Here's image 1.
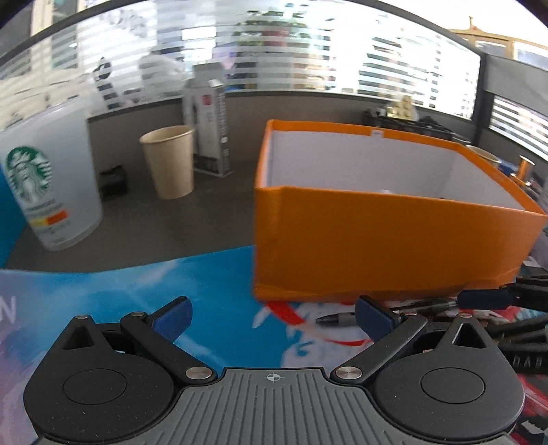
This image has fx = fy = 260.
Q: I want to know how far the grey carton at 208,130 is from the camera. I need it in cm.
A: Looks like 35.6 cm.
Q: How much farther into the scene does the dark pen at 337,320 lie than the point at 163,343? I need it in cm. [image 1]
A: 11.4 cm, approximately.
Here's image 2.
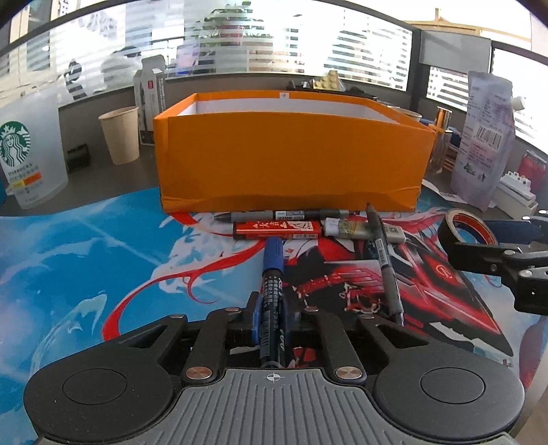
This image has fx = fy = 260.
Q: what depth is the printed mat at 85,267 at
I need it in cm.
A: I'd say 18.5 cm.
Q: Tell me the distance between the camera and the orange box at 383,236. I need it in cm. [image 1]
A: I'd say 15.5 cm.
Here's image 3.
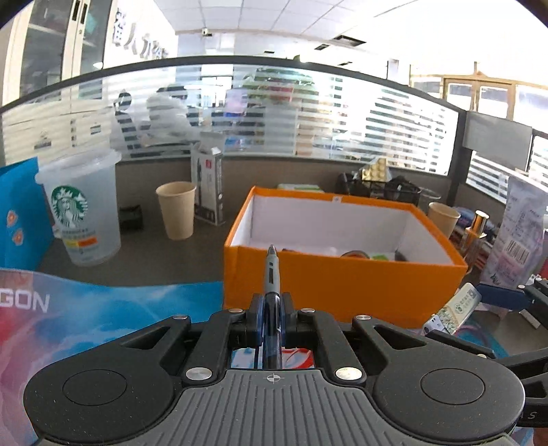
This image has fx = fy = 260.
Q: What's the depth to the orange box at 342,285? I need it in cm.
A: Roughly 25.2 cm.
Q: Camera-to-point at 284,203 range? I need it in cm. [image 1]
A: Looks like 14.7 cm.
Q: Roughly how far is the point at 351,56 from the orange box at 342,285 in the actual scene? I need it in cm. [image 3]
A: About 573.2 cm.
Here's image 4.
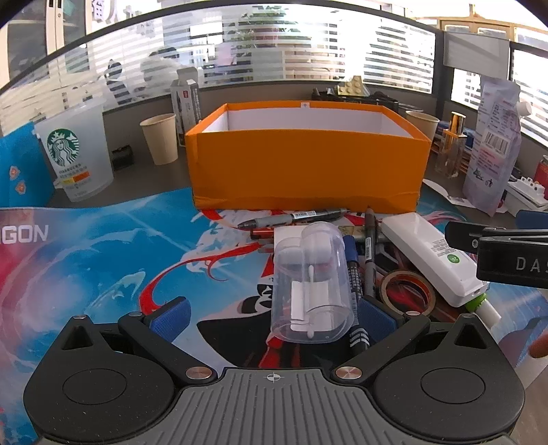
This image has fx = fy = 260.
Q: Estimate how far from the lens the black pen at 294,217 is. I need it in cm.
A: Approximately 27.5 cm.
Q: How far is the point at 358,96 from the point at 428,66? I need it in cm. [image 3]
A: Looks like 532.1 cm.
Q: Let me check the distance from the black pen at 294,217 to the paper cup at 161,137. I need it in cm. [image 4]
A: Around 33.0 cm, point to point.
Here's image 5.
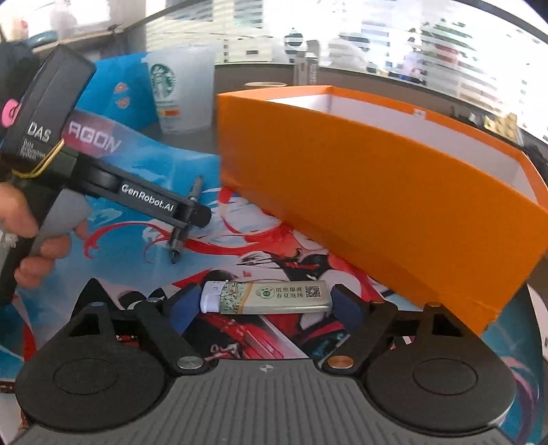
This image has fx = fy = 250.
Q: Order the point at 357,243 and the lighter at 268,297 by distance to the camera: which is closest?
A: The lighter at 268,297, it seems.
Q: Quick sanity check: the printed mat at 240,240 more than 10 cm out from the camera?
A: yes
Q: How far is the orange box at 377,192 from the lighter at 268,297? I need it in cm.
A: 8.6 cm
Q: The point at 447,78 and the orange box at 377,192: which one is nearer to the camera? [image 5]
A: The orange box at 377,192 is in front.
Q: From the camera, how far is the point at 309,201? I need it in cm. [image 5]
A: Its depth is about 18.2 cm.
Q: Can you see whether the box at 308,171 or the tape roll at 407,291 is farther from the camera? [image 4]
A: Farther: the box
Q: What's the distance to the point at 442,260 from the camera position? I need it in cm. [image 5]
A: The point at 442,260 sits about 11.8 cm away.
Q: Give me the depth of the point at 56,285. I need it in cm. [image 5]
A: The point at 56,285 sits about 15.7 cm away.
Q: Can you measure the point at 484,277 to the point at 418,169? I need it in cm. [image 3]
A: The distance is about 36.3 cm.
